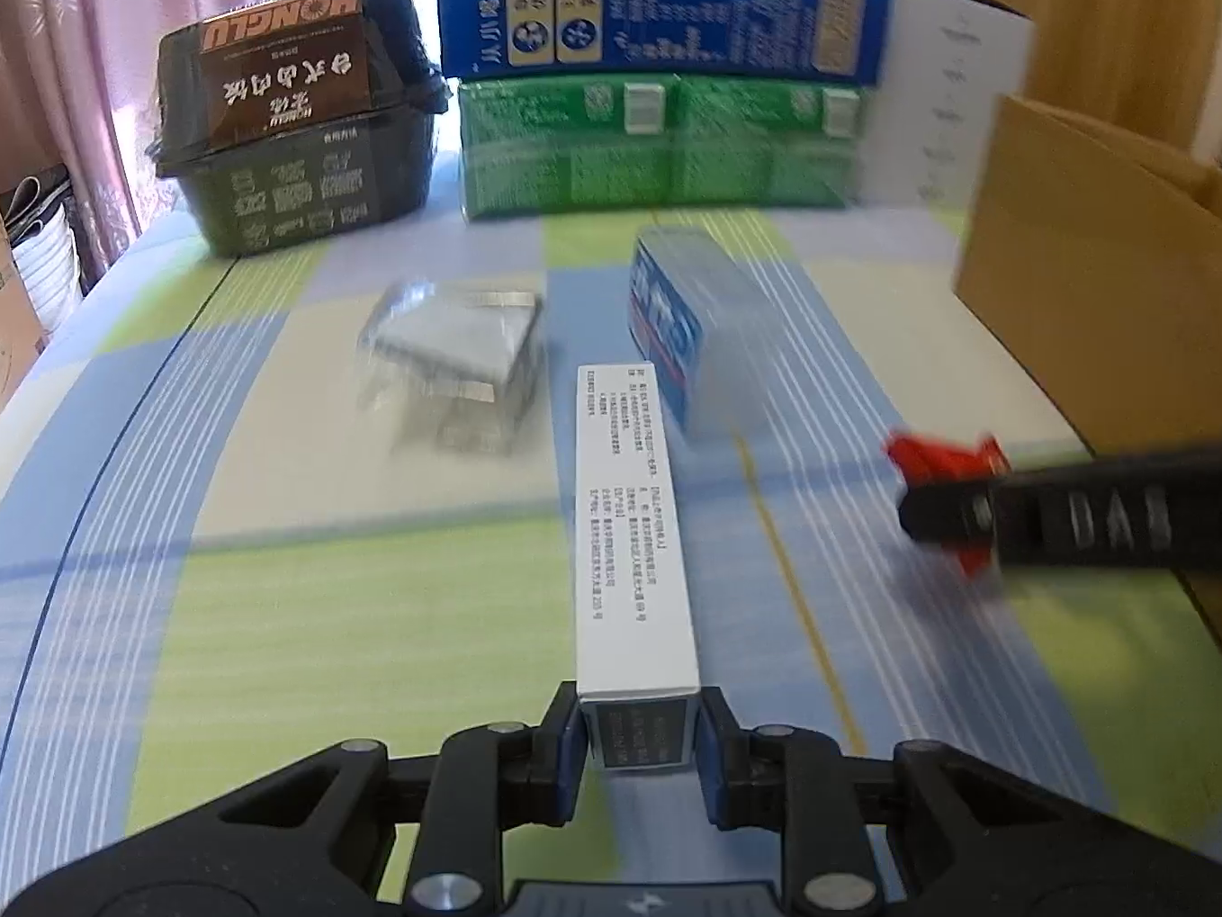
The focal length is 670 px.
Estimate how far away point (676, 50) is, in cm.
31.8
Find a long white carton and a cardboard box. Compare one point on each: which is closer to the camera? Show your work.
Long white carton: pixel (630, 582), depth ≈ 14.5 cm
Cardboard box: pixel (815, 22), depth ≈ 31.0 cm
Depths: 14.5 < 31.0
Closer to the camera: long white carton
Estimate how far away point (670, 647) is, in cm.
13.3
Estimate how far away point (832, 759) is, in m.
0.09
